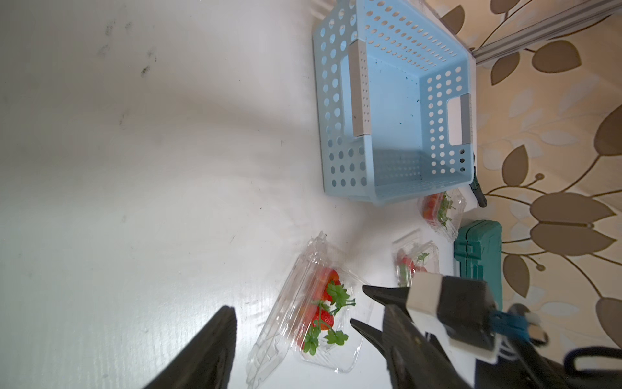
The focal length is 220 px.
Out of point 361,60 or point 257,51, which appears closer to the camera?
point 361,60

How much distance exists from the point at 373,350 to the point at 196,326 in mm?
276

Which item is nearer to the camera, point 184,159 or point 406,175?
point 184,159

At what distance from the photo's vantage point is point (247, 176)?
21.8 cm

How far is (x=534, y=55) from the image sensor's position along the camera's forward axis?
1.961 feet

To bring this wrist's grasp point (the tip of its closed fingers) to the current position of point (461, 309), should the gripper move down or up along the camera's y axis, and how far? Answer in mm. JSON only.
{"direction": "down", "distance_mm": 20}

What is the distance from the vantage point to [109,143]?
0.16 meters

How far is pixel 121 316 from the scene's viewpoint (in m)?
0.16

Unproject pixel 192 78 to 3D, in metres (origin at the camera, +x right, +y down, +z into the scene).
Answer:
(-0.102, -0.094, 0.189)

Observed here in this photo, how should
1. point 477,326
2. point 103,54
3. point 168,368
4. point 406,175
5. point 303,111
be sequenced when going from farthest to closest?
point 406,175 > point 303,111 > point 103,54 > point 477,326 > point 168,368

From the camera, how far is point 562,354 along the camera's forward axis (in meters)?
0.56

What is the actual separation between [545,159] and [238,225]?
80.4 cm

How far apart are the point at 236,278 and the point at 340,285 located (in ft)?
0.43

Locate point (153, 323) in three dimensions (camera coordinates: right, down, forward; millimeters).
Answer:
(-124, 96, 171)

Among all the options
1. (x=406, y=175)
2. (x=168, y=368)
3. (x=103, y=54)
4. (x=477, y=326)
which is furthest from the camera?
(x=406, y=175)

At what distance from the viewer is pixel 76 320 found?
0.15 meters

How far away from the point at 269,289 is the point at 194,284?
2.92 inches

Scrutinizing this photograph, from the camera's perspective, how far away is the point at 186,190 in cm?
18.5

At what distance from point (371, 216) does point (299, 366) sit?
0.683 feet

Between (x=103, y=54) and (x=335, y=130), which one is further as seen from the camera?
(x=335, y=130)

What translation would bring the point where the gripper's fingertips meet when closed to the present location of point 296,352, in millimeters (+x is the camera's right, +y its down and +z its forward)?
(-16, 122, 156)

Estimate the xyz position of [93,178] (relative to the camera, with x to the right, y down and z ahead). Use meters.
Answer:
(-0.151, -0.010, 0.151)

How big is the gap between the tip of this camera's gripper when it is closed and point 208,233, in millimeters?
137

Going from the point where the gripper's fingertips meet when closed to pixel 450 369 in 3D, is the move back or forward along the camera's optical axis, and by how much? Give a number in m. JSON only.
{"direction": "back", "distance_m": 0.032}

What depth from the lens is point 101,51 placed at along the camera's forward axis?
15.4 centimetres

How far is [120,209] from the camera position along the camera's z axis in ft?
0.52

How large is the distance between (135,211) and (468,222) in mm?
711
